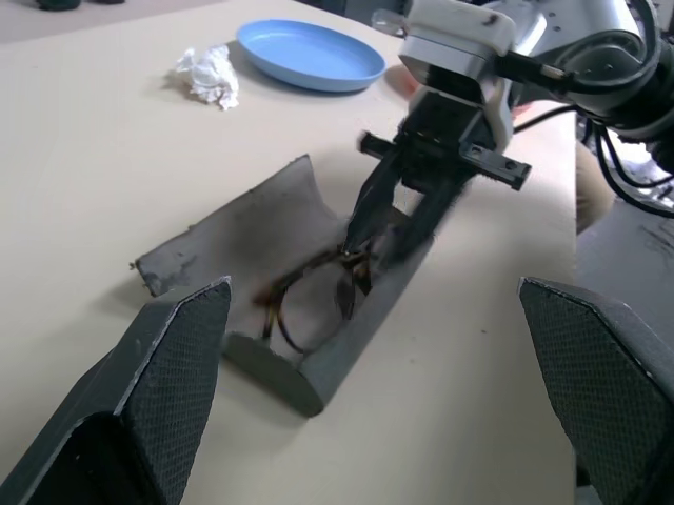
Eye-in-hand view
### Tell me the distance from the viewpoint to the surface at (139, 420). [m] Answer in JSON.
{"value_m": 0.060}

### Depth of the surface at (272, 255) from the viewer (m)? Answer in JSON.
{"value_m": 0.271}

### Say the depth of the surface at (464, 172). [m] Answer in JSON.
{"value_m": 0.243}

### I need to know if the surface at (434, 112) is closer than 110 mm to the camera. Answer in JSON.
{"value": false}

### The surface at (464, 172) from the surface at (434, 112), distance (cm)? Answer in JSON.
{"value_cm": 3.9}

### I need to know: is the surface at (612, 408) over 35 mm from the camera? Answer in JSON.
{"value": true}

